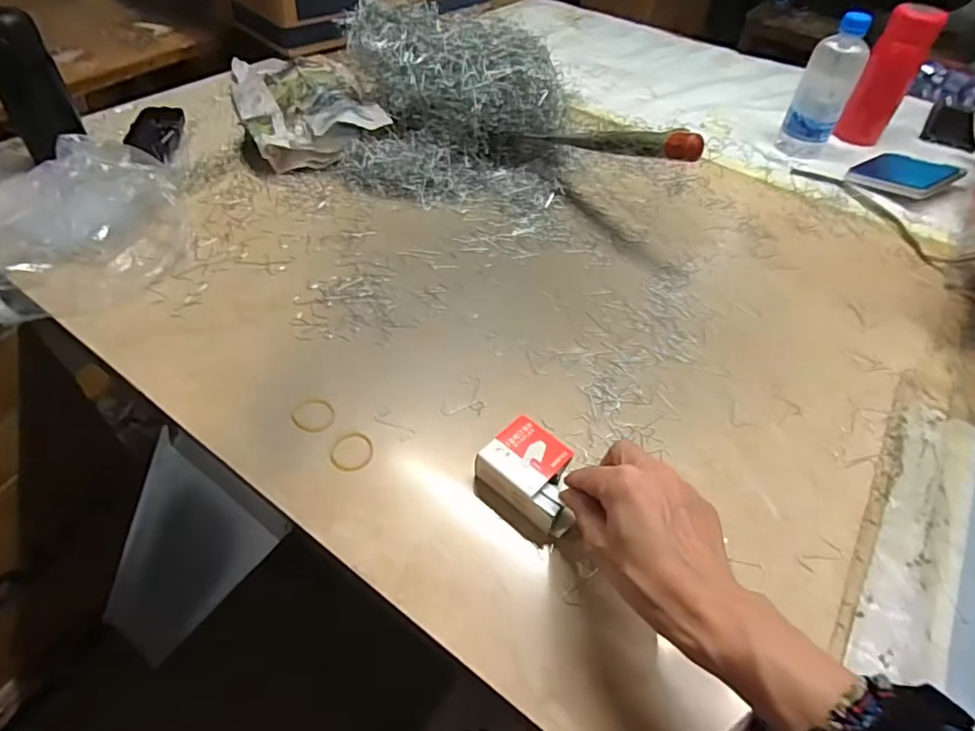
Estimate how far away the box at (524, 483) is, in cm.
41.5
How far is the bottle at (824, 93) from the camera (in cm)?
76.6
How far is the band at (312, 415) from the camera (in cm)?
45.9
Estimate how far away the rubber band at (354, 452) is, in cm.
44.0
